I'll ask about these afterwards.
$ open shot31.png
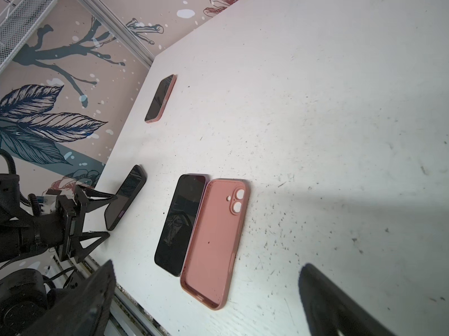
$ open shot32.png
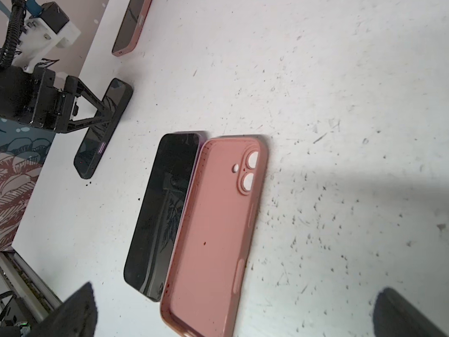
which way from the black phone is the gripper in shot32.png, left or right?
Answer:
right
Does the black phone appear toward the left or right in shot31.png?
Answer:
left
